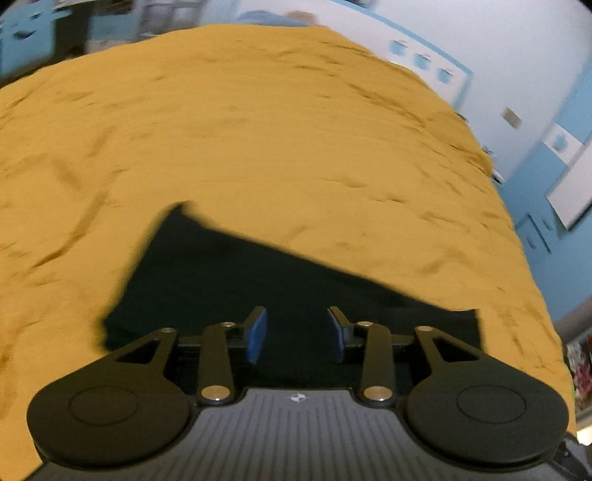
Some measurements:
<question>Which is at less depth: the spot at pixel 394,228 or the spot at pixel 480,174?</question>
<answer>The spot at pixel 394,228.</answer>
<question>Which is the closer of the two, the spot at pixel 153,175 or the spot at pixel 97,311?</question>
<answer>The spot at pixel 97,311.</answer>
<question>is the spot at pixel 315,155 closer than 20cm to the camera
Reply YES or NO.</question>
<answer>NO.</answer>
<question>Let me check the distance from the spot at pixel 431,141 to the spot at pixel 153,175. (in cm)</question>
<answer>Approximately 92.8cm.</answer>
